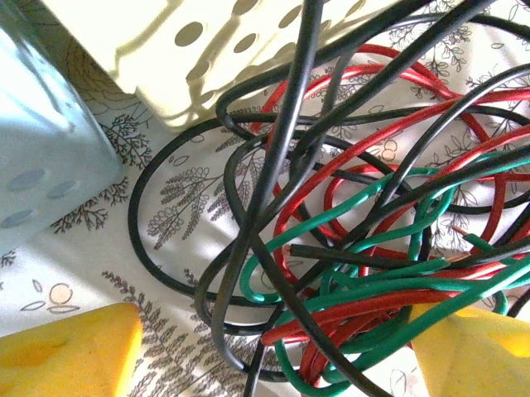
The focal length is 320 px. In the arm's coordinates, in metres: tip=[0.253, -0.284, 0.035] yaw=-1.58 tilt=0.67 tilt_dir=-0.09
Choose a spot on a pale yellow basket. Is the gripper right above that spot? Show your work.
Pale yellow basket: at (174, 53)
Spot straight below the gripper: (274, 316)
Offset right in the picture ≈ -0.025 m
Offset up in the picture ≈ 0.061 m
Picture right, in the arm's axes = (cos(yaw), sin(yaw)) = (cos(-1.58), sin(-1.58)) = (-0.009, -1.000)
Picture up, in the arm's axes = (-sin(yaw), cos(yaw)) = (1.000, -0.009)
Move = offset right × picture right + offset up × picture up = -0.025 × (-0.009, -1.000) + 0.061 × (1.000, -0.009) = (0.061, 0.024) m
Target = tip + move = (0.253, -0.284) + (0.061, 0.024) = (0.314, -0.260) m
Length of the move = √(0.061² + 0.024²) = 0.066 m
Lined up (within 0.02 m)? 0.066 ≥ 0.02, so no
